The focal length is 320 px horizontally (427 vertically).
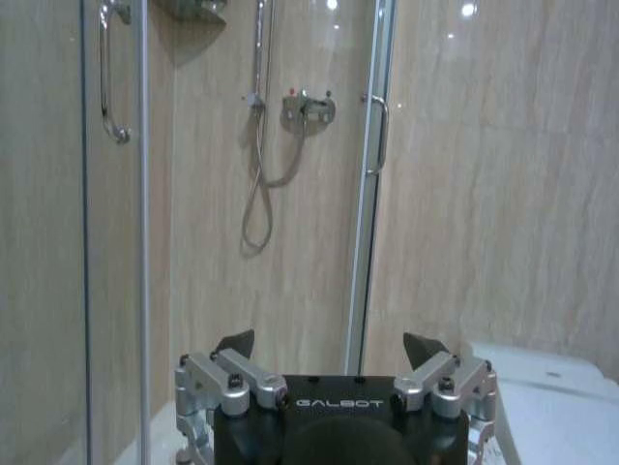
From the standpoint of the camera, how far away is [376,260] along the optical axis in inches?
49.47

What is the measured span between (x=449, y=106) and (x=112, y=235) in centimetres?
122.7

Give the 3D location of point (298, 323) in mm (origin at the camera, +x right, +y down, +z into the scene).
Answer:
(-65, 272, 1315)

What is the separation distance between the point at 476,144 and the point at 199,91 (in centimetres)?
109.4

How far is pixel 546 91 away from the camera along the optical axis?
44.67 inches

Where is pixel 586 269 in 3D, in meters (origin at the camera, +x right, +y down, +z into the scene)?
(1.015, 0.096, 1.172)

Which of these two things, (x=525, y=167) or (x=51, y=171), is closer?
(x=51, y=171)

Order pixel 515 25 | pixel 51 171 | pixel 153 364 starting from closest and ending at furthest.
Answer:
pixel 51 171 → pixel 515 25 → pixel 153 364

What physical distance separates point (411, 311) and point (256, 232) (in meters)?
0.671

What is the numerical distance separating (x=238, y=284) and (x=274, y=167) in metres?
0.398

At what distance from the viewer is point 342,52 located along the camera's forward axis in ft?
3.972

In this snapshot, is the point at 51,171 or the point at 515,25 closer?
the point at 51,171

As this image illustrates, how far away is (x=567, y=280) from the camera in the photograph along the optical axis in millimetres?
1183

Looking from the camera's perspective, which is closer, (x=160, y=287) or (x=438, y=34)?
(x=438, y=34)

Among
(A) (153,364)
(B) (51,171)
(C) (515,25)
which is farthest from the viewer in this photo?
(A) (153,364)

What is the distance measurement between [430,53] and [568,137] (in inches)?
21.40

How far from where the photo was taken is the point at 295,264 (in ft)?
4.257

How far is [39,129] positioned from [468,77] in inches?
51.24

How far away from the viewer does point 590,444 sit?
32.40 inches

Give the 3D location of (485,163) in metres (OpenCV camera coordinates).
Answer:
(0.641, -0.203, 1.182)

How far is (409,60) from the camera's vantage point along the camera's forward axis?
46.43 inches

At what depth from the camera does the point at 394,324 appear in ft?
4.180

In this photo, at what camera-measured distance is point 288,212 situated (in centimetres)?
128.4
